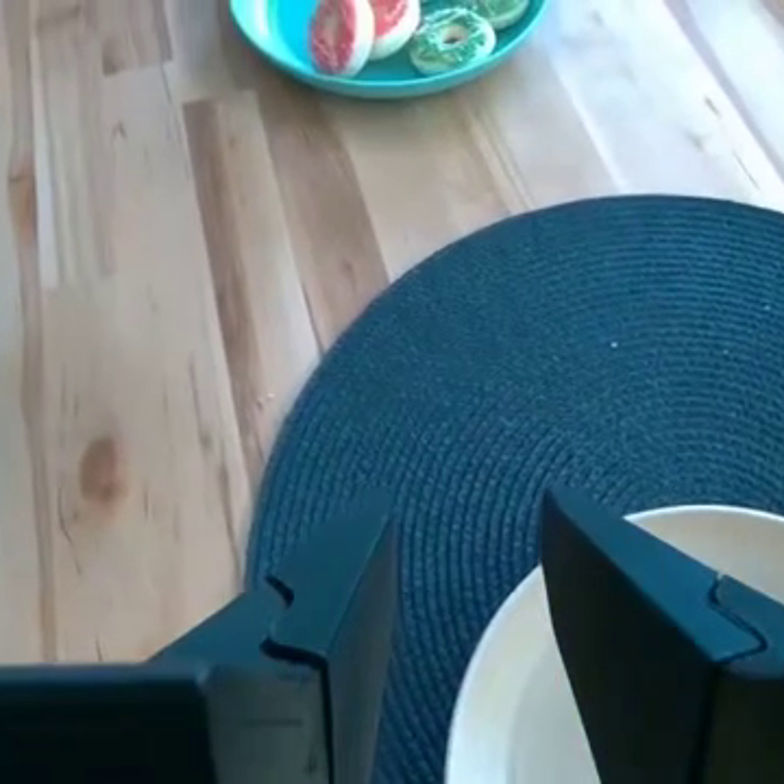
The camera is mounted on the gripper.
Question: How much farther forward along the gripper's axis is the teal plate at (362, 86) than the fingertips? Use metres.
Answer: Something like 0.334 metres.

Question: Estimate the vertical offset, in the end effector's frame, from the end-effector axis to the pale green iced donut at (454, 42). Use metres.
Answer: Move 0.103 metres up.

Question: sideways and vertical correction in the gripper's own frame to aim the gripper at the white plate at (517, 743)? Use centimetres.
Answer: Move 2.7 centimetres to the right and 15.1 centimetres down.

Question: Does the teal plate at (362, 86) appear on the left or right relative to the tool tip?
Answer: For the teal plate at (362, 86), it's left.

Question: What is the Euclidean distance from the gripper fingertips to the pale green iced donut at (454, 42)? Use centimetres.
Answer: Looks like 37.9 centimetres.

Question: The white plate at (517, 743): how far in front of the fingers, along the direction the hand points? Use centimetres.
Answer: Approx. 9.9 centimetres.

